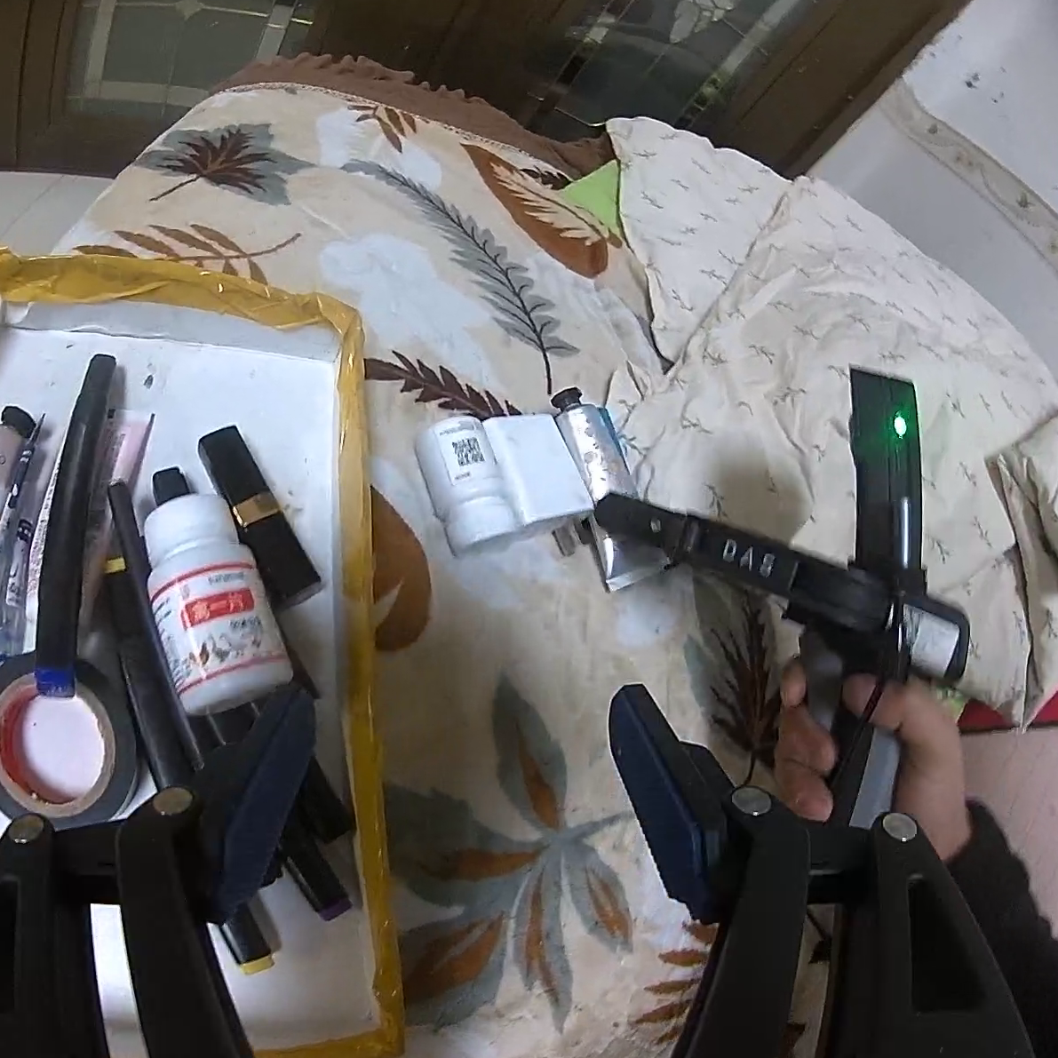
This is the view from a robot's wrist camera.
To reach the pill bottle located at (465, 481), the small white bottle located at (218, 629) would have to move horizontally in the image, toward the right.
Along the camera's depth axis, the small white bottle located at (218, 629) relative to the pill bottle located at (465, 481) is closer.
